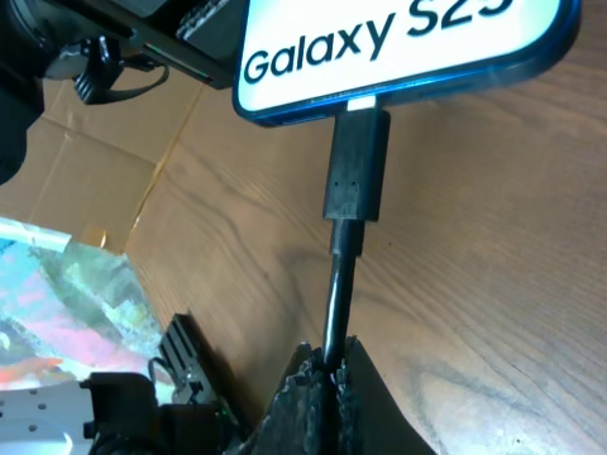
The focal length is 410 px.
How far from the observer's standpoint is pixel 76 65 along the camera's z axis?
6.87 inches

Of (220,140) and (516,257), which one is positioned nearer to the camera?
(516,257)

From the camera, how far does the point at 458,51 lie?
7.1 centimetres

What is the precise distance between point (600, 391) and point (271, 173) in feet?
1.415

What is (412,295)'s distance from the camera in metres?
0.349

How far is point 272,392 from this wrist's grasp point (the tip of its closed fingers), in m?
0.372

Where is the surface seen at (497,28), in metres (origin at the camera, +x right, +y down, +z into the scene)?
(0.033, -0.034, 0.068)

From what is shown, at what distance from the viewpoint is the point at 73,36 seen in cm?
15.5

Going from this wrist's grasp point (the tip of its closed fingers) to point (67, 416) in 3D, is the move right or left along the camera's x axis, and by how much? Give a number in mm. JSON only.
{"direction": "left", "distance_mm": 194}

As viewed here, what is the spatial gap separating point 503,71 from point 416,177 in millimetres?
325

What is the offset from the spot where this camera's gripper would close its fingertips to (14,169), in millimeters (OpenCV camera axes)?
(-143, -62, 107)

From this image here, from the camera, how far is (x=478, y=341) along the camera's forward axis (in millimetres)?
298

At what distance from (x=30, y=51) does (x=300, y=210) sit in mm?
339

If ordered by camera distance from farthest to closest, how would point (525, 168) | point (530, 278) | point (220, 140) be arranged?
point (220, 140), point (525, 168), point (530, 278)

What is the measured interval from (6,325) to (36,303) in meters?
0.066

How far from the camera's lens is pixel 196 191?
0.719m

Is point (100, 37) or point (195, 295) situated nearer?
point (100, 37)

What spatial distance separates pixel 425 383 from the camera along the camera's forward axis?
1.043 ft

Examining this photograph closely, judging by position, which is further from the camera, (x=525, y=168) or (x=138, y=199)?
(x=138, y=199)

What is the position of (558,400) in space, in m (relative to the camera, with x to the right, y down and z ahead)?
(0.160, 0.109, 0.251)

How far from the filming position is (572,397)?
246mm

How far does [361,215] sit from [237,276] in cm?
48.2

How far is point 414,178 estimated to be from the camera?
0.386m

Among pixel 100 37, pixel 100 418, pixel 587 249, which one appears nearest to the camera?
pixel 100 37

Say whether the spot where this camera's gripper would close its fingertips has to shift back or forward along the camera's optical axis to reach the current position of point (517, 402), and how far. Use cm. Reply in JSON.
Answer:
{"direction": "forward", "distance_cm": 17.2}

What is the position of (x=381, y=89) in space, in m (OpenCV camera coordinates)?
(0.015, -0.027, 0.080)

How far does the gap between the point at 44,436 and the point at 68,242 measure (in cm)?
62.4
